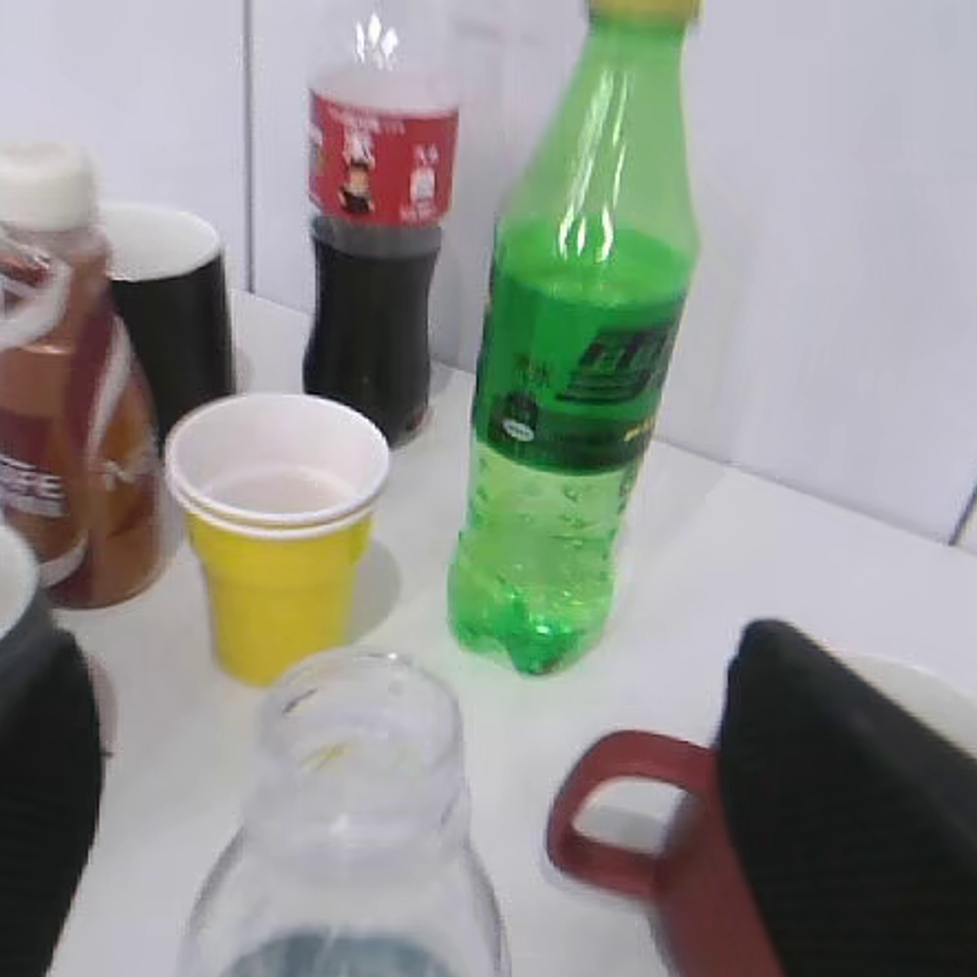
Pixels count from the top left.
Query: Operator question: is the red mug on the right of the gripper?
Result: Yes
Query: Operator question: is the bottle at pixel 596,232 on the right of the gripper?
Result: Yes
Query: Operator question: is the cup at pixel 278,508 on the right of the gripper?
Result: No
Query: What's the distance from my viewpoint to the bottle at pixel 596,232, in m? Round it.
Result: About 0.29 m
Query: need the TCP aimed at the bottle at pixel 596,232, camera frame up or down?
Result: Up
